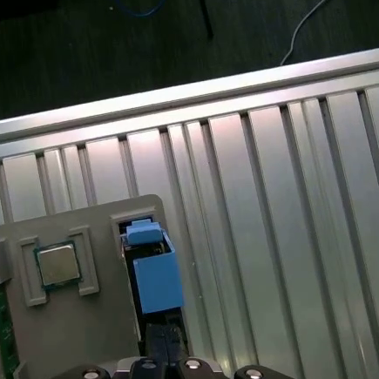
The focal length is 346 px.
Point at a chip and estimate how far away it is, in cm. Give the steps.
Location: (57, 267)
Opposite edges: (54, 246), (63, 284)
Apparent size = sqrt((63 - 54)**2 + (284 - 246)**2) = 39 px
Real size ~ 3.4 cm
Distance = focal length * real size / apparent size = 346 * 3.4 / 39 = 30.2 cm
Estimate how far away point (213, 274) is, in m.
0.32
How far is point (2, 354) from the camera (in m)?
0.28
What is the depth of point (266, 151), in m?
0.33
